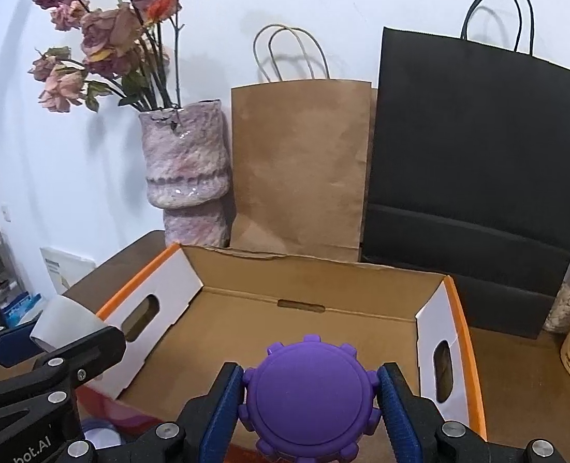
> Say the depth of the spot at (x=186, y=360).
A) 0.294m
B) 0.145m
A
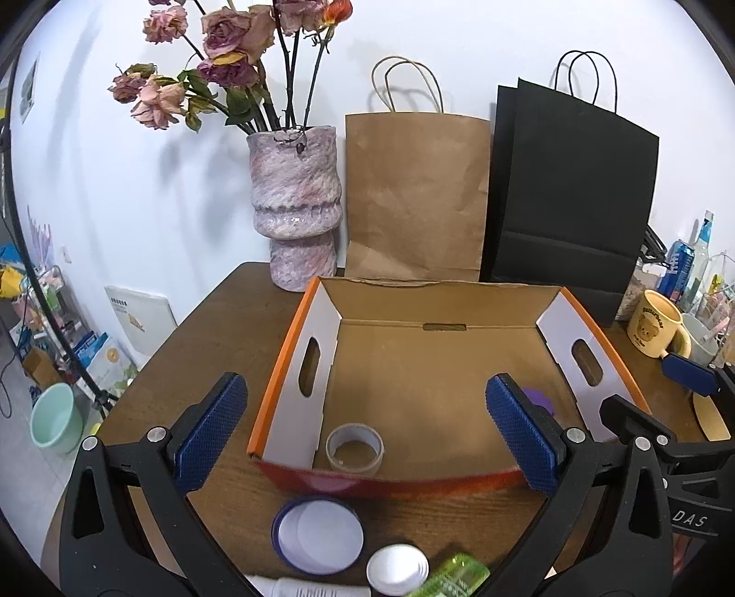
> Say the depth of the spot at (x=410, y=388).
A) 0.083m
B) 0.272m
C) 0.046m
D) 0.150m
B
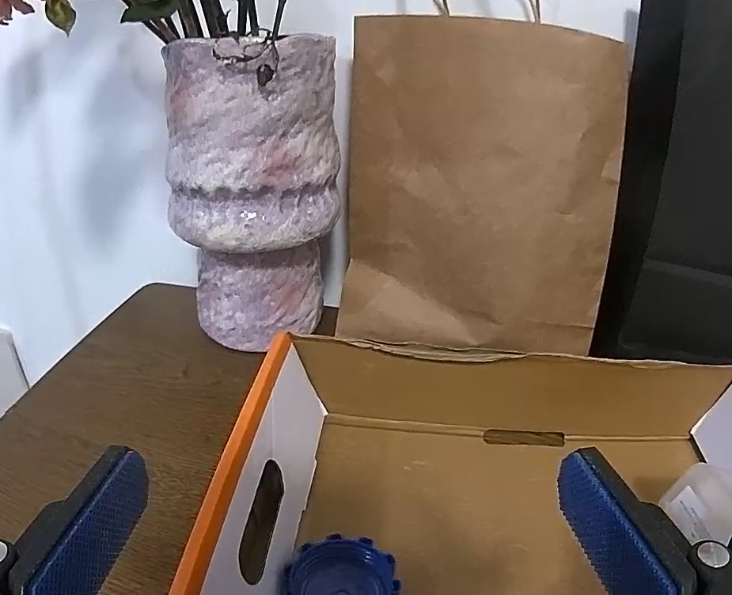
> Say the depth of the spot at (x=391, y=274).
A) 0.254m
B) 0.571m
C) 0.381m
C
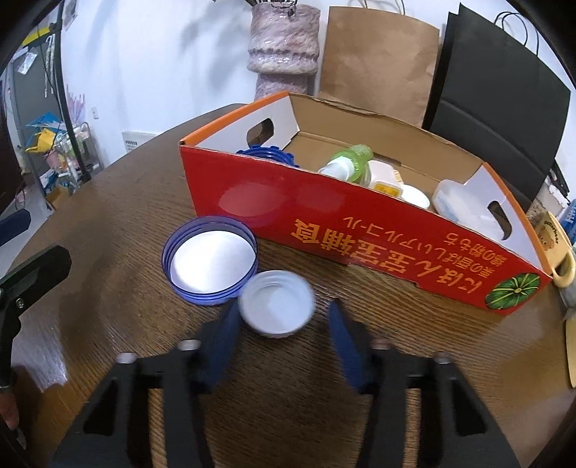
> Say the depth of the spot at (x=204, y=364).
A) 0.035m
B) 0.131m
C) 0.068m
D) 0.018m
C
